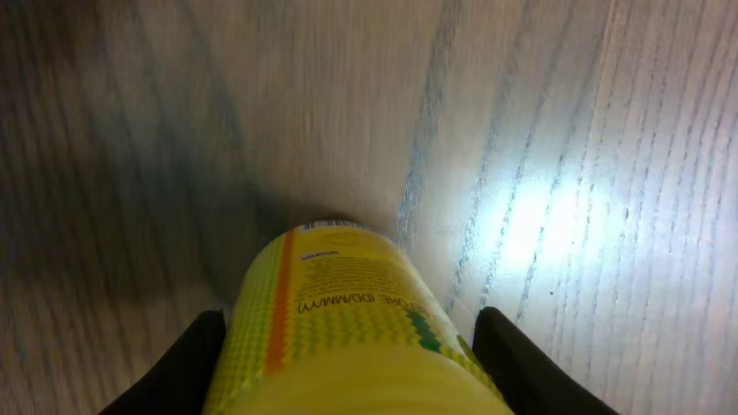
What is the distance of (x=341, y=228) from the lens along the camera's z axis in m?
0.112

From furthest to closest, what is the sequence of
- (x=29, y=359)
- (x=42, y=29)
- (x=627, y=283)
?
(x=627, y=283) > (x=29, y=359) > (x=42, y=29)

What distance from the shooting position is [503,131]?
0.121 meters

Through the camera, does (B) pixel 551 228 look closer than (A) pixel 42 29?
No

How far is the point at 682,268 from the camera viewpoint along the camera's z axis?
14.1 centimetres

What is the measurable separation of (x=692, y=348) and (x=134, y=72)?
225 millimetres

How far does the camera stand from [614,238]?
135mm

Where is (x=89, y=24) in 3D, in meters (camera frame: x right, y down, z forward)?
(-0.075, -0.049, 0.100)

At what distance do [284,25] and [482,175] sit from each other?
7.6 cm

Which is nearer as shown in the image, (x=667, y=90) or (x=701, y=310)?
(x=667, y=90)

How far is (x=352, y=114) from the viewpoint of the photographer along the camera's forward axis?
114 mm

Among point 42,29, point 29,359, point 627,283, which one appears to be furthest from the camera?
point 627,283

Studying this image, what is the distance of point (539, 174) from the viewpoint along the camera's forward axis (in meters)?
0.126

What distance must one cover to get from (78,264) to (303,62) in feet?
0.305

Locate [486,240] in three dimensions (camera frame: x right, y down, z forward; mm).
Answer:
(42, 12, 129)

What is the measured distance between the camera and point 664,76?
0.123 metres

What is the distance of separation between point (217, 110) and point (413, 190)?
6.5cm

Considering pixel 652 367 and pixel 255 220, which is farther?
pixel 652 367

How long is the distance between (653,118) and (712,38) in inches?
1.18

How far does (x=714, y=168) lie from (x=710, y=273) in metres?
0.042

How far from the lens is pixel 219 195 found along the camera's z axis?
115mm

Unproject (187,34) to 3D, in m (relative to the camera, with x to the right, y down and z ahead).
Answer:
(-0.050, -0.048, 0.104)

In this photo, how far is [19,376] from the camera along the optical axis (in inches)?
4.76
